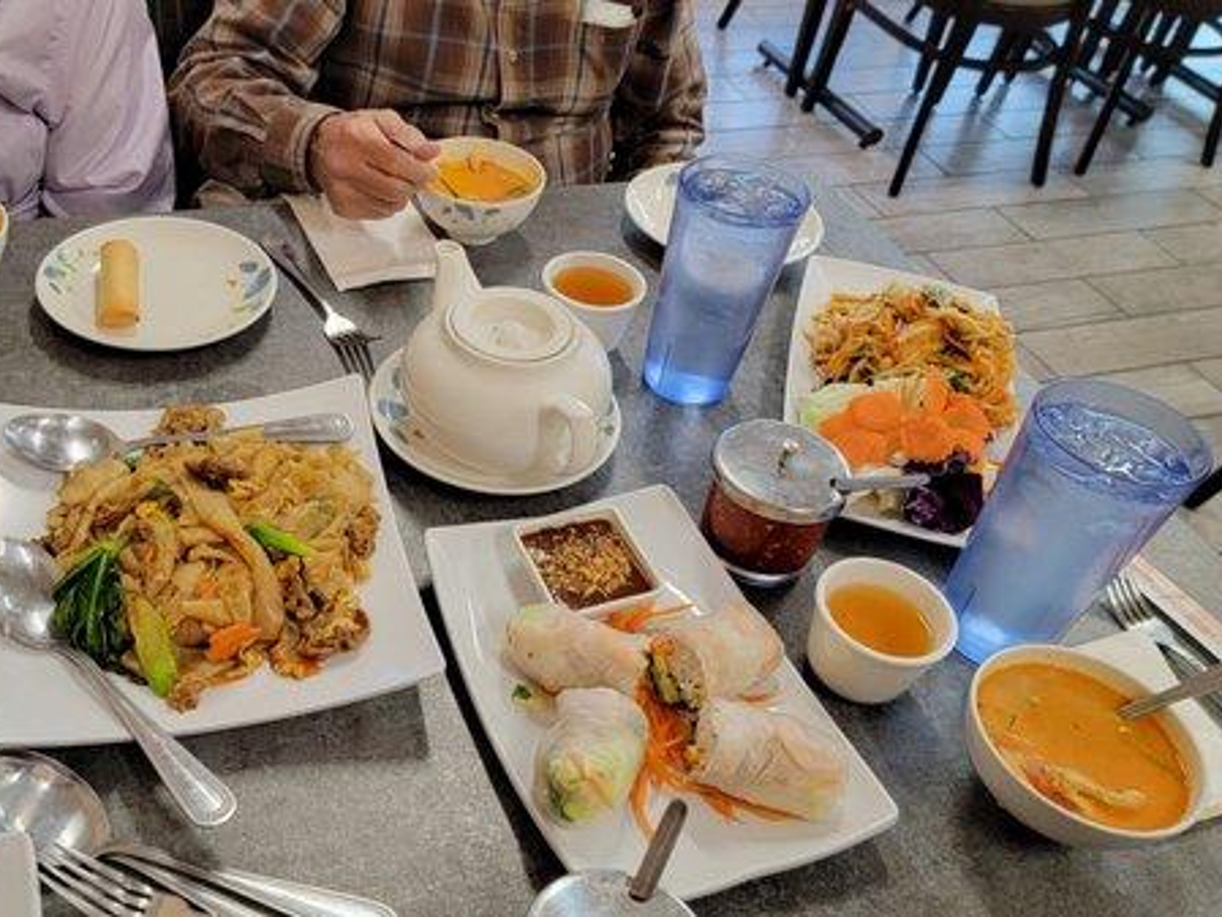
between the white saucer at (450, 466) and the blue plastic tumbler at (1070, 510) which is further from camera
the white saucer
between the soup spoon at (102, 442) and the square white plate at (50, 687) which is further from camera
the soup spoon
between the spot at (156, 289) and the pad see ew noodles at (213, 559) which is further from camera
the spot at (156, 289)
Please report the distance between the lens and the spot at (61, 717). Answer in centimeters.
65.2 centimeters
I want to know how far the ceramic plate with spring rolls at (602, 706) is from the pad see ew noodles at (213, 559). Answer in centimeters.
22.0 centimeters
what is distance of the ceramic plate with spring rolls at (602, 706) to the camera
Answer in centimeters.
65.8 centimeters
